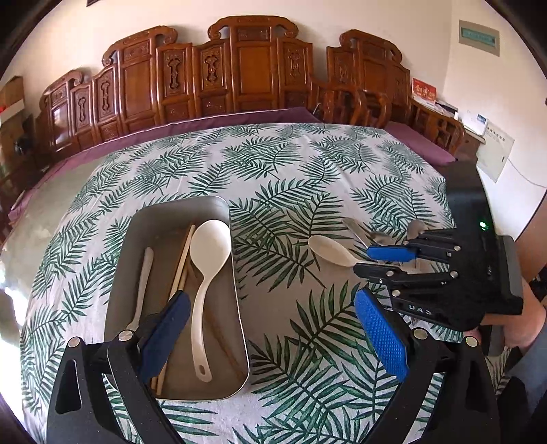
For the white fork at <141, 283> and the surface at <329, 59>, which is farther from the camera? the surface at <329, 59>
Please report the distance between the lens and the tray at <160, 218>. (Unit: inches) about 9.2 in
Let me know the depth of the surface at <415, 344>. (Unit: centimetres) about 6.1 cm
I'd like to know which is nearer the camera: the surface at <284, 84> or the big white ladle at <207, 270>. the big white ladle at <207, 270>
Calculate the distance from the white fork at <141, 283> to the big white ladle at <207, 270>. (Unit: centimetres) about 8.0 cm
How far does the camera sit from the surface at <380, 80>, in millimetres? about 1018 mm
